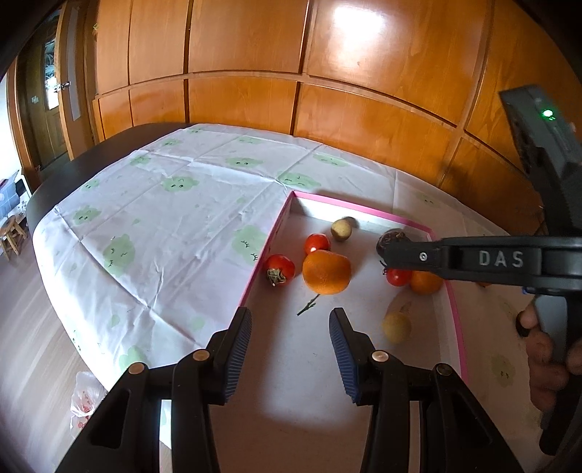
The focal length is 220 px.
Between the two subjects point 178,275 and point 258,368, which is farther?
point 178,275

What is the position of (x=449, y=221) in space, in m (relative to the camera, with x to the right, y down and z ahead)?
(0.294, -0.059, 0.332)

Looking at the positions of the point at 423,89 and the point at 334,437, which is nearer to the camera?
the point at 334,437

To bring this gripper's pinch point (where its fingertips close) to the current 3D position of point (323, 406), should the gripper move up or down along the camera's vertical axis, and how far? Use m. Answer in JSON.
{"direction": "down", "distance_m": 0.073}

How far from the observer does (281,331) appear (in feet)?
0.550

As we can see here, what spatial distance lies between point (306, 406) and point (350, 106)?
0.534 metres

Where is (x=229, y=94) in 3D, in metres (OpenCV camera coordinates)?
(-0.165, -0.439, 0.486)

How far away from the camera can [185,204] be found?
271 millimetres

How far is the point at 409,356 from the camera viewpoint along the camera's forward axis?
16.0 cm

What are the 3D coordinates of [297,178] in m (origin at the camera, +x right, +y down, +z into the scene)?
(0.013, -0.116, 0.335)

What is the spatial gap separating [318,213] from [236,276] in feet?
0.418

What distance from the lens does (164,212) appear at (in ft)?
0.840

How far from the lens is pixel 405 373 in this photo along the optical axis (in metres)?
0.063

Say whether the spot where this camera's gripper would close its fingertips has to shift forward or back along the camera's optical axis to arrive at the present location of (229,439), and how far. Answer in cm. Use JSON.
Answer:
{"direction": "back", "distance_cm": 2.5}

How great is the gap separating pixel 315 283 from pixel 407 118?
1.452ft

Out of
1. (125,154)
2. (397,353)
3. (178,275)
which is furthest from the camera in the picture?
(125,154)

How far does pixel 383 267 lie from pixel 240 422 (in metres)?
0.200

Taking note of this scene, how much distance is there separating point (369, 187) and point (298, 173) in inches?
4.84

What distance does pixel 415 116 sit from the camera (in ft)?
1.184

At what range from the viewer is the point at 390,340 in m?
0.160

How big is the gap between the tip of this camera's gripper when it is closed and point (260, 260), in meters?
0.062

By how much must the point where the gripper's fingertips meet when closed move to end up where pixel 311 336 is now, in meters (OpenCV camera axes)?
(0.018, 0.030, 0.037)

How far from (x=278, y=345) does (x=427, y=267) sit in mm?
118

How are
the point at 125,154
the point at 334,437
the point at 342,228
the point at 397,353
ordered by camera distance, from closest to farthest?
1. the point at 334,437
2. the point at 397,353
3. the point at 342,228
4. the point at 125,154

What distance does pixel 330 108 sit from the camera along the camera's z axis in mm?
432

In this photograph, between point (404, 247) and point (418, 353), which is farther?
point (418, 353)

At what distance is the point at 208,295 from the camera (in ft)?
0.604
